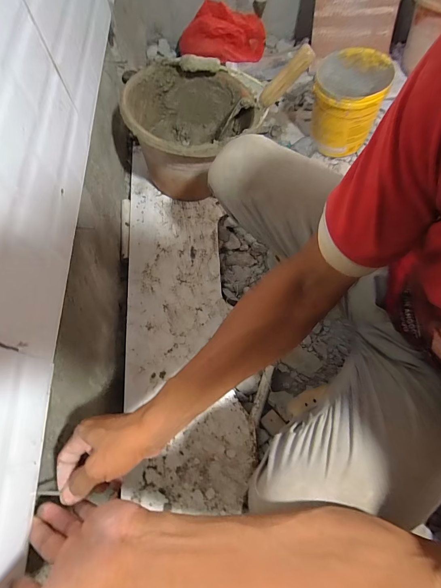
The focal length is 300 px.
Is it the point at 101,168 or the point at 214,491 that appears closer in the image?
the point at 214,491

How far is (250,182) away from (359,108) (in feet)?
1.70

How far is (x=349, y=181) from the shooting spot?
0.26 meters

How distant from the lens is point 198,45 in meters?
1.05

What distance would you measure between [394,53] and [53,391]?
152.7 cm

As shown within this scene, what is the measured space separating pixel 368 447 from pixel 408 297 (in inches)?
9.15

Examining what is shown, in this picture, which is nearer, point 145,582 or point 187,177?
point 145,582

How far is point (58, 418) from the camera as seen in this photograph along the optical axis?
0.42 metres

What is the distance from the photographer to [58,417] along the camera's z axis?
1.375 feet

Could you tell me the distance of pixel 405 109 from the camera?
201mm

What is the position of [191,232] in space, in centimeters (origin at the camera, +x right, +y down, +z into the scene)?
(-7.0, -15.2, 75.0)

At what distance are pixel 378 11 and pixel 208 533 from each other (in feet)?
4.59

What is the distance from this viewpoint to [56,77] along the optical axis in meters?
0.44

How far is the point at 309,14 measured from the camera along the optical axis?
3.726ft

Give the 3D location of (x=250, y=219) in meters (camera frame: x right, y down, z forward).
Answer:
(0.049, -0.120, 0.490)

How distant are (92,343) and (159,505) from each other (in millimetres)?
307

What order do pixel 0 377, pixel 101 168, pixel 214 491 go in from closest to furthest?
pixel 0 377 → pixel 214 491 → pixel 101 168

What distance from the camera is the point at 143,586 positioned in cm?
21.9

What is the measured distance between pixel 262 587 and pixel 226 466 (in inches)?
14.33

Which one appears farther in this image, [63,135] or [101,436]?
[63,135]

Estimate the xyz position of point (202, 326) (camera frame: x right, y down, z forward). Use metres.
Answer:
(-0.039, 0.071, 0.656)

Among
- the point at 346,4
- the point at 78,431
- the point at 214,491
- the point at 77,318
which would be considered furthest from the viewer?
the point at 346,4

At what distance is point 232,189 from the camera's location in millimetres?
467
